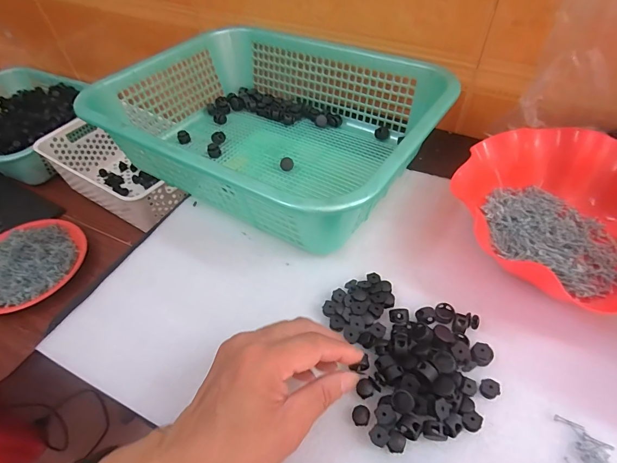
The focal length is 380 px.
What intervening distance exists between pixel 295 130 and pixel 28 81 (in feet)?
3.11

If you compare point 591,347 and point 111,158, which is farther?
point 111,158

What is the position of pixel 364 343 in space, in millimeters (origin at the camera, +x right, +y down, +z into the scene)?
(48, 95, 320)

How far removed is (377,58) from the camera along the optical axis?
489 mm

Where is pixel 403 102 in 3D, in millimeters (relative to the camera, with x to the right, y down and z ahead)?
(125, -170, 493)

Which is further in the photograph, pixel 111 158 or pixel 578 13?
pixel 111 158

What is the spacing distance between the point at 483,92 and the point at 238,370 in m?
0.46

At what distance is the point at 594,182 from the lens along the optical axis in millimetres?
401

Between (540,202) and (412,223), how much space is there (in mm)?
139

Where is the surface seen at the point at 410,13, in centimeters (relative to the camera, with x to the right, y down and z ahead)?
(12.9, -27.6, 47.5)

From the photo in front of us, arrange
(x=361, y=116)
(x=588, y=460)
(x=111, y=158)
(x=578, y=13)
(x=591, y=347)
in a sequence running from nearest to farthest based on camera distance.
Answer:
(x=588, y=460)
(x=591, y=347)
(x=578, y=13)
(x=361, y=116)
(x=111, y=158)

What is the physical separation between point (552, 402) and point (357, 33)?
48.2cm

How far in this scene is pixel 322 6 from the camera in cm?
52.2

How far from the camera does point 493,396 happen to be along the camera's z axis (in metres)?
0.29

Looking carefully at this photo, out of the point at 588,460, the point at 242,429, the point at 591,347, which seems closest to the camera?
the point at 242,429

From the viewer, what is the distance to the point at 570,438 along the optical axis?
0.27 meters

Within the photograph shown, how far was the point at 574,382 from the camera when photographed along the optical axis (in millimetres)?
296

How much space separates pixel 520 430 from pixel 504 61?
1.311 ft

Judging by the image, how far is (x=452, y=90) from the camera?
1.350 ft

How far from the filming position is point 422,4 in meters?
0.46

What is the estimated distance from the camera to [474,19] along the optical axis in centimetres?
44.0

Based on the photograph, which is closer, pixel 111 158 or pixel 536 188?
pixel 536 188

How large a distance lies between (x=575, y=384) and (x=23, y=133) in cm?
106.7
